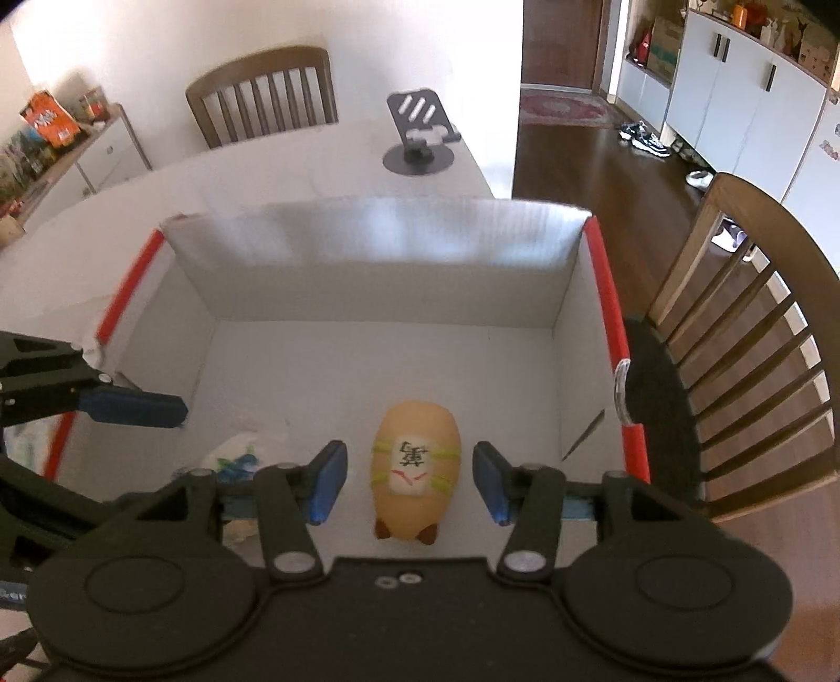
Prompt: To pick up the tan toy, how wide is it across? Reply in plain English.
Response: I'd put it at 1.8 inches.

